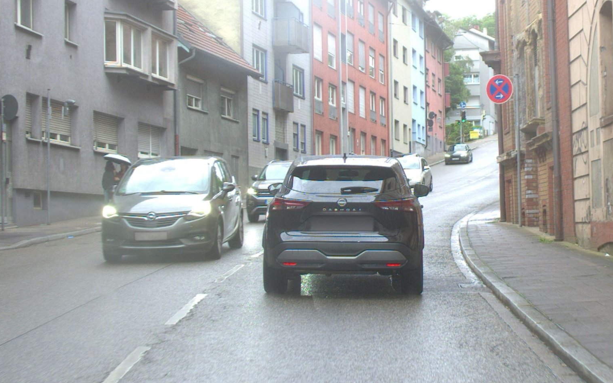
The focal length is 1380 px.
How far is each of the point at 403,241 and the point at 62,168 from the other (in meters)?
22.9

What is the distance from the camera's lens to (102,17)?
131ft

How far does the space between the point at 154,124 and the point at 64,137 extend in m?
8.07

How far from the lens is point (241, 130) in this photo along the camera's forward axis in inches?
2139

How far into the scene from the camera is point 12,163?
3291cm

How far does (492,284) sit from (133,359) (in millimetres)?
7449

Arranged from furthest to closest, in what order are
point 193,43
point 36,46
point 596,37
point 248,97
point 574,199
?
1. point 248,97
2. point 193,43
3. point 36,46
4. point 574,199
5. point 596,37

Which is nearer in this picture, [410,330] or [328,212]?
[410,330]

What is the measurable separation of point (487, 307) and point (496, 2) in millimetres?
14429

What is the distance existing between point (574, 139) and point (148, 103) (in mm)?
23040

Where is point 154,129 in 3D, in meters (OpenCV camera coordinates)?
(-4.98, -2.00, 45.21)

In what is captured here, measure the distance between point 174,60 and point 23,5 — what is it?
1262 centimetres

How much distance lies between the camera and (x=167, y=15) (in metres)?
46.0

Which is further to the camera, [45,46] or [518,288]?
[45,46]

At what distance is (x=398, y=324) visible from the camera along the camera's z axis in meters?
13.0

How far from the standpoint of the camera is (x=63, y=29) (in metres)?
36.7

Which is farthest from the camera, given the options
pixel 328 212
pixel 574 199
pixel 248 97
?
pixel 248 97

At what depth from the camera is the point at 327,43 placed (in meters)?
69.5

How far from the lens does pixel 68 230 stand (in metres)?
32.4

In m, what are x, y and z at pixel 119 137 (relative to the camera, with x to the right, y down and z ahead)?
(-5.68, -1.61, 41.86)

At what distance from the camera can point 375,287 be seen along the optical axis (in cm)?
1460

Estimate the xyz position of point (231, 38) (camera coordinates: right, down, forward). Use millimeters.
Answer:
(-3072, -6287, 56902)

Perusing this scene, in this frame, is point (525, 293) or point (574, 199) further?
point (574, 199)
